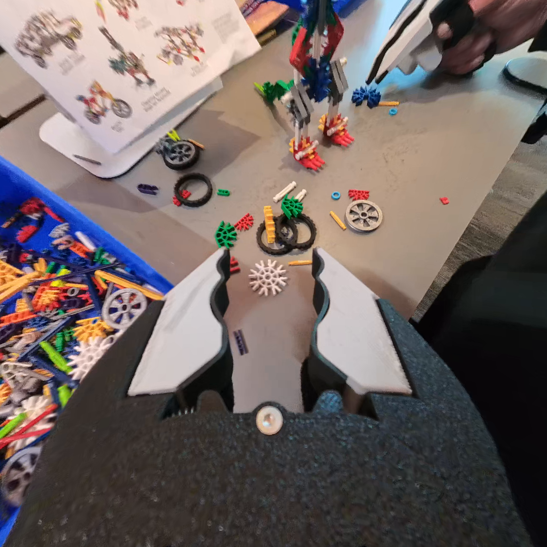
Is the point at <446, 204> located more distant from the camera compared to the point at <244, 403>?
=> Yes
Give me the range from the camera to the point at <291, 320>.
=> Its depth is about 217mm.
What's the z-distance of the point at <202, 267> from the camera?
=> The camera is 112mm from the point at <202, 267>.
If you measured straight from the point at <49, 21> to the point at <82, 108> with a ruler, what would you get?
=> roughly 50mm
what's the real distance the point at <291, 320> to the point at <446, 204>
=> Best guess: 212mm.
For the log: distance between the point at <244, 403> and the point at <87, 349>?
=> About 146mm apart.
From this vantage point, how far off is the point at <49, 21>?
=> Its depth is about 163mm.
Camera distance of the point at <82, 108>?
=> About 190mm from the camera.
